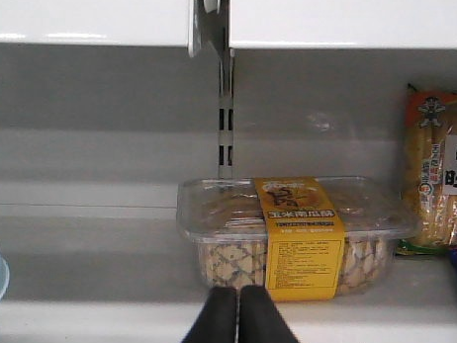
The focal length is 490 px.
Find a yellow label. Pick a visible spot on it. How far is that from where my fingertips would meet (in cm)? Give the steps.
Where the fingertips would meet: at (238, 323), depth ≈ 12.0 cm
Yellow label: at (304, 225), depth ≈ 46.3 cm
Forward = object depth - fingertip depth = 46.3 - 12.0 = 34.3 cm
Right of the fingertips ≈ 6.2 cm
Down from the fingertips ≈ -0.7 cm
Straight-line distance = sqrt(forward^2 + right^2 + down^2) = sqrt(34.3^2 + 6.2^2 + (-0.7)^2) = 34.9 cm
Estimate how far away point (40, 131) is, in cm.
65.1
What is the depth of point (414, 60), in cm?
59.5
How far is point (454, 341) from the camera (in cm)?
45.1
